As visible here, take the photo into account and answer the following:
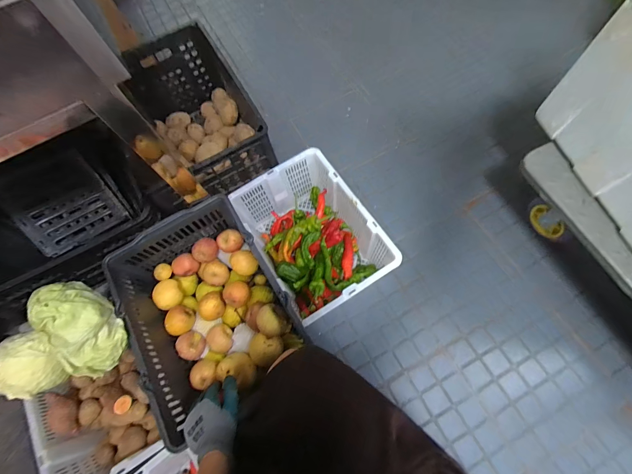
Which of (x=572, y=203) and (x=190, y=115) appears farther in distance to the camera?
(x=190, y=115)

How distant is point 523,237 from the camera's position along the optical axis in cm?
89.6

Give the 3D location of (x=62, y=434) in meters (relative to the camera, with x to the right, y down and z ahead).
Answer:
(-0.527, 0.411, 0.629)

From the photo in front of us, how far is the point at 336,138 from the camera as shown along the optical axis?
103.4 centimetres

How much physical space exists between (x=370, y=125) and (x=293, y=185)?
387 millimetres

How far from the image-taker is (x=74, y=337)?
0.536 m

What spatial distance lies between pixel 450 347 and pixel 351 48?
3.978 ft

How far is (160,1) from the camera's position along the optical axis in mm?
1375

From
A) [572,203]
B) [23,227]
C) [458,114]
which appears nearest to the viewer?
[23,227]

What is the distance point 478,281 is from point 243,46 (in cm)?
128.9

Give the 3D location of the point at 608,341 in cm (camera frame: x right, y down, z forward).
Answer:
(75.6, 27.0, 78.4)

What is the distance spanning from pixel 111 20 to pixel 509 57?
1.399 metres

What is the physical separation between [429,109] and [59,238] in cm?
115.9

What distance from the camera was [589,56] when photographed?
23.86 inches

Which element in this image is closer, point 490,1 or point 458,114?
point 458,114

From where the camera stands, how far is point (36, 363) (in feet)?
1.972

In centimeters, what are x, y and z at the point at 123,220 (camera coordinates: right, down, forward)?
(-46.1, -4.1, 72.7)

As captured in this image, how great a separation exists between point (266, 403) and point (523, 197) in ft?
3.022

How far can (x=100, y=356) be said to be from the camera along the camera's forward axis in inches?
21.81

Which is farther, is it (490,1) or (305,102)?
(490,1)

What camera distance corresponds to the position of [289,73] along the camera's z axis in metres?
1.240

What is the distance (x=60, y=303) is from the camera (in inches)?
21.25

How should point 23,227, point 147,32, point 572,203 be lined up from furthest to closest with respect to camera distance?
point 147,32
point 572,203
point 23,227
